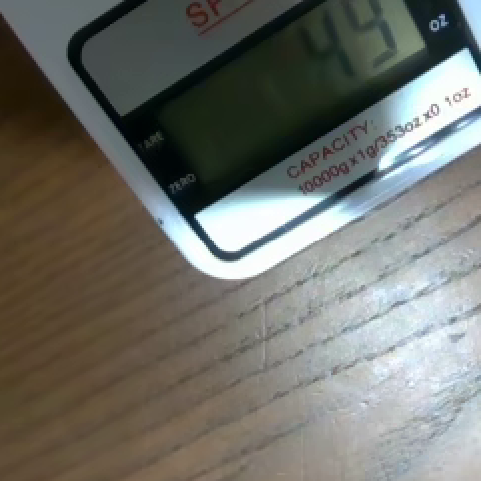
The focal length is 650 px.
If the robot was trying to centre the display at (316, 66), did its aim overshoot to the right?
no
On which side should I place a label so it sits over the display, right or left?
right
